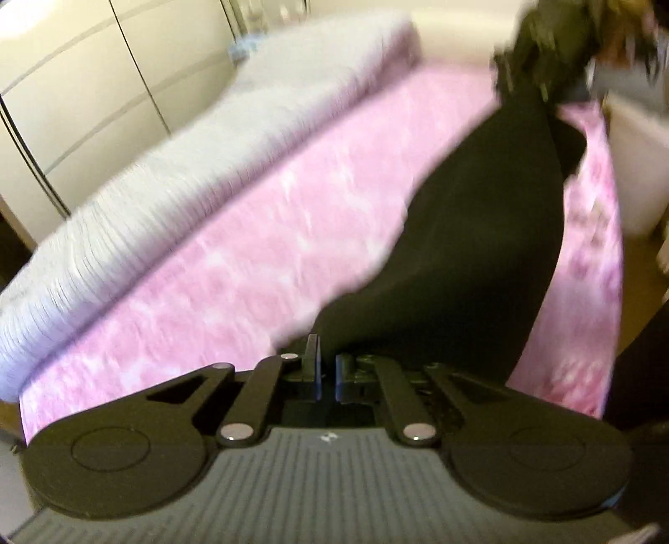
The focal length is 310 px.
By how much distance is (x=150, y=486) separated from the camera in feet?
0.134

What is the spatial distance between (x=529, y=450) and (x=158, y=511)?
0.072 m

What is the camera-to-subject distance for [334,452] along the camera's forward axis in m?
0.057

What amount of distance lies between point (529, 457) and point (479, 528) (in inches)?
0.85

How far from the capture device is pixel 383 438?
62 millimetres

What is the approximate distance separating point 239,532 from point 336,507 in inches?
0.66

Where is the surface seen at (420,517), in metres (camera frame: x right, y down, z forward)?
(0.014, 0.039, 0.039)

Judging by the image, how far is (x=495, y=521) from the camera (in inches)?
1.37

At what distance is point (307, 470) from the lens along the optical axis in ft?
0.170

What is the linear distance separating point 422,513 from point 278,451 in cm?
3.2

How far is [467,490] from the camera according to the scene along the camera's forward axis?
0.043 meters

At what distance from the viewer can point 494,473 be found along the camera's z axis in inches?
1.81

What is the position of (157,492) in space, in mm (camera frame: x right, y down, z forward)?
(-32, 39, 40)

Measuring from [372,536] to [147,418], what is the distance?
5.7 centimetres

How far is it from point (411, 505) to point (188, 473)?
41 mm

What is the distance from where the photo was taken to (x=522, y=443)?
0.052 meters

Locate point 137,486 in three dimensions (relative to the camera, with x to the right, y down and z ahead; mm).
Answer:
(-37, 39, 40)

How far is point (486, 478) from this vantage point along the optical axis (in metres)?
0.045
